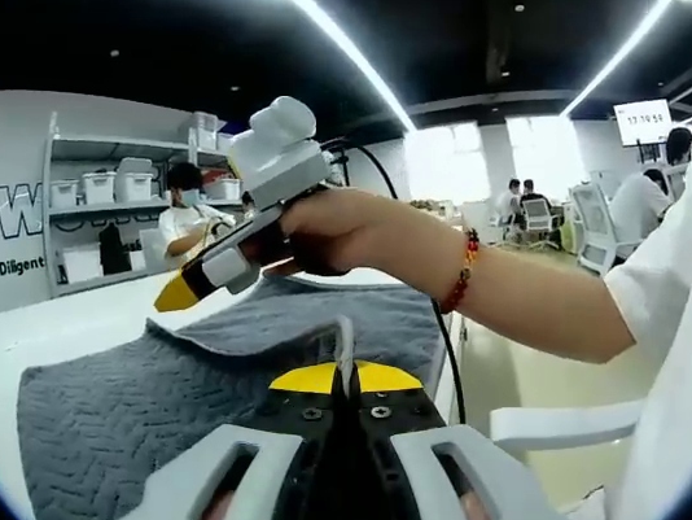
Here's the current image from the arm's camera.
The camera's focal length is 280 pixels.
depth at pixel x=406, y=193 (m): 5.7
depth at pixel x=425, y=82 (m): 3.5
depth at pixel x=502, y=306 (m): 0.2
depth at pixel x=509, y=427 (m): 0.2
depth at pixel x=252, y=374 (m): 0.2
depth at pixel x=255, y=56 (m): 2.3
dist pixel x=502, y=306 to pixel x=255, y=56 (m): 3.2
